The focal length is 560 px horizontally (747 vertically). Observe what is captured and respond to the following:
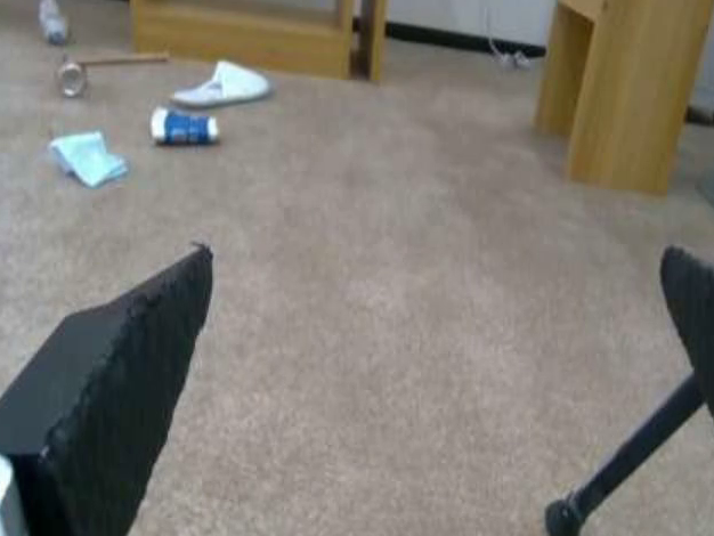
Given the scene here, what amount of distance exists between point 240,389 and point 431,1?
1830 millimetres

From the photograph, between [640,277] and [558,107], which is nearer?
[640,277]

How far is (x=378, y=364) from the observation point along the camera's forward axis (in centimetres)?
62.9

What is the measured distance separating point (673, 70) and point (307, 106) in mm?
811

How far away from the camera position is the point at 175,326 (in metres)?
0.09

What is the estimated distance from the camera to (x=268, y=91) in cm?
133.2

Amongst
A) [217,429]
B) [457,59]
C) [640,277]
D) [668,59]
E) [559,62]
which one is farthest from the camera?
[457,59]

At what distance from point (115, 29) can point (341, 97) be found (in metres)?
0.74

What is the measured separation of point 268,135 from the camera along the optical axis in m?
1.15

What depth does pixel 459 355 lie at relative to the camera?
65.7cm

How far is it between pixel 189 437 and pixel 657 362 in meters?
0.58

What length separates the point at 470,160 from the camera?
1.19m

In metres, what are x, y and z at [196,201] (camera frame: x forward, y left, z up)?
(0.878, 0.250, 0.079)

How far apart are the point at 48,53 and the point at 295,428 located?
1.21 m

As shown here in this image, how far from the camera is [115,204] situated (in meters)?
0.84

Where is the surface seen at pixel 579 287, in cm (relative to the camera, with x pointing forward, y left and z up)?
(82.0, -34.5, -2.3)

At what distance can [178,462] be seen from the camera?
49.2 cm

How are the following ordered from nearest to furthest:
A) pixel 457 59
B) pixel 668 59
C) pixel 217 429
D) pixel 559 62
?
pixel 217 429 < pixel 668 59 < pixel 559 62 < pixel 457 59

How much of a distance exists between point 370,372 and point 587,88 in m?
0.77

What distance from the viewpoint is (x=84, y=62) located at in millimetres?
1342

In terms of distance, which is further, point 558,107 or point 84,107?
point 558,107

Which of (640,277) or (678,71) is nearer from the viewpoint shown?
(640,277)

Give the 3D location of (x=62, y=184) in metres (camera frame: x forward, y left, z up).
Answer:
(0.867, 0.451, 0.097)
